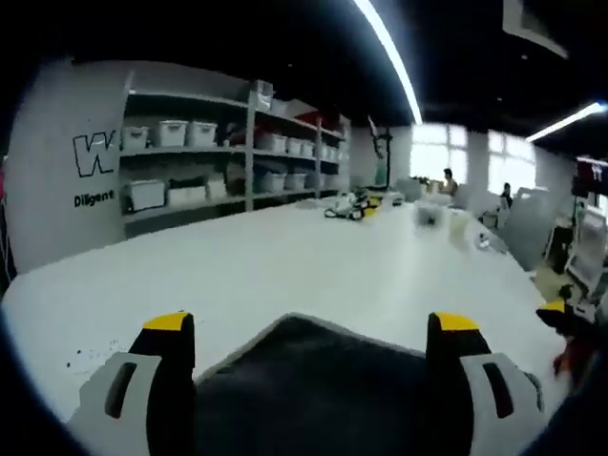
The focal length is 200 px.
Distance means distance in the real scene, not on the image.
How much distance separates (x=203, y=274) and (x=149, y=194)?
1807mm

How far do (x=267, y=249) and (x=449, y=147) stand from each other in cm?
553.7

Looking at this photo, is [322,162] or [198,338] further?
[322,162]

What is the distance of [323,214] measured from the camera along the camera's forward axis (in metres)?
0.980

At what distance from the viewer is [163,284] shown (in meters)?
0.313

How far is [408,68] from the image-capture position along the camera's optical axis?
2.351m

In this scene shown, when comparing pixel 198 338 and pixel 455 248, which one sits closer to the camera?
pixel 198 338

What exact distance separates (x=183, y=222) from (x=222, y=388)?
248.6 cm

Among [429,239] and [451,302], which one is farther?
[429,239]

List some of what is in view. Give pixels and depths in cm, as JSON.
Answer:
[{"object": "towel", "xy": [313, 381], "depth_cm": 14.3}]

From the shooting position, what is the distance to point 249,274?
1.261ft

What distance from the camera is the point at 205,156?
232.9 centimetres

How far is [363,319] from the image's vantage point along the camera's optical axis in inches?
9.84

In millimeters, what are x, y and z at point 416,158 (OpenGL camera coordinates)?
(2921, 1799, -4463)

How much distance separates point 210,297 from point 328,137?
14.529 ft

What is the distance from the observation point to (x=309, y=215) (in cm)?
96.0

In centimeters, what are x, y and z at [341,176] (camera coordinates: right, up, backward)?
(91.3, 125.6, -482.3)

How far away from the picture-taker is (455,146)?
378.9cm
